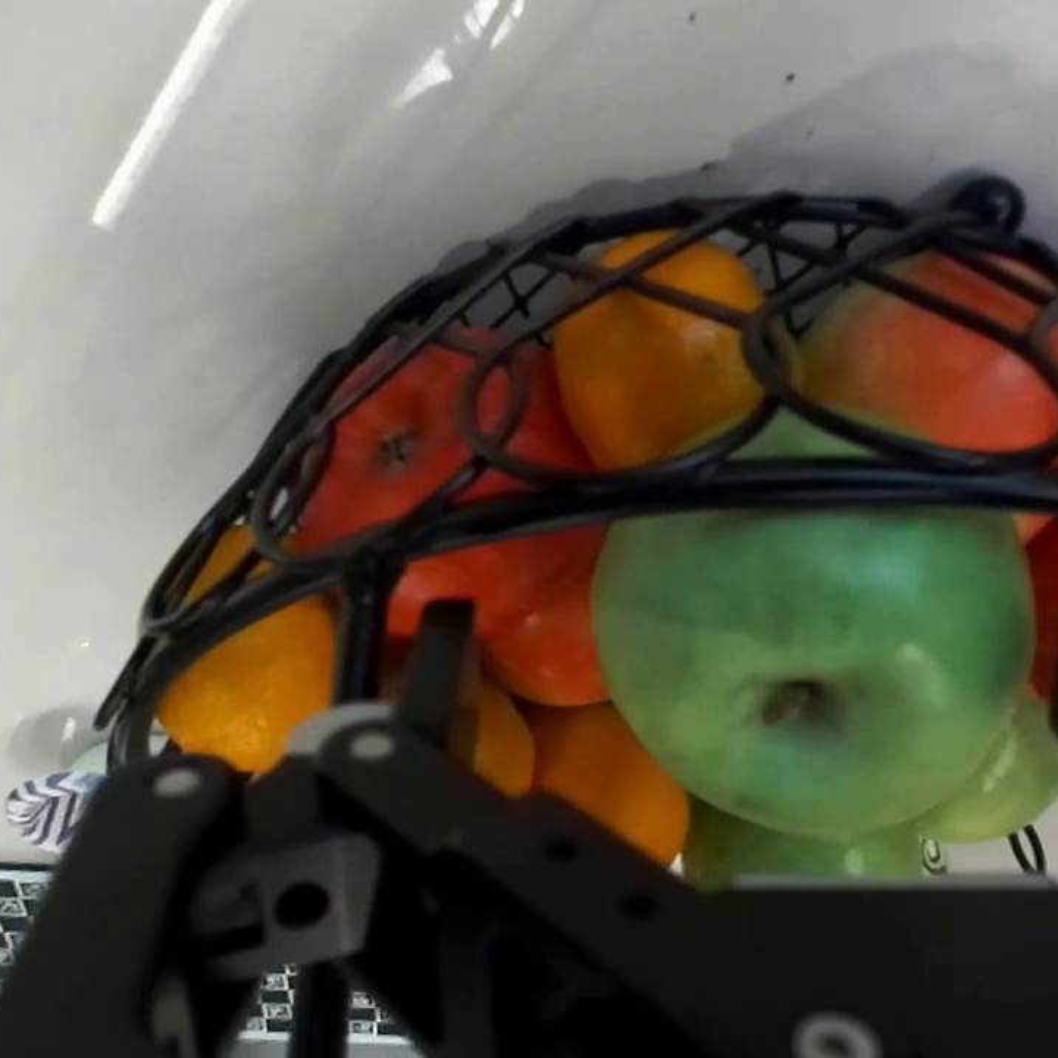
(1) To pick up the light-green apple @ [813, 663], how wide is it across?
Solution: I'd estimate 6.5 centimetres.
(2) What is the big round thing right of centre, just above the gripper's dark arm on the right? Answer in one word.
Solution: Apple
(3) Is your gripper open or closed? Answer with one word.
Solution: Closed
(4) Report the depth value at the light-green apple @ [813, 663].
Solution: Close to 15.5 centimetres.
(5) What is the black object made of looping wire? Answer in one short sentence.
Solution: It is a wire basket holding fruit.
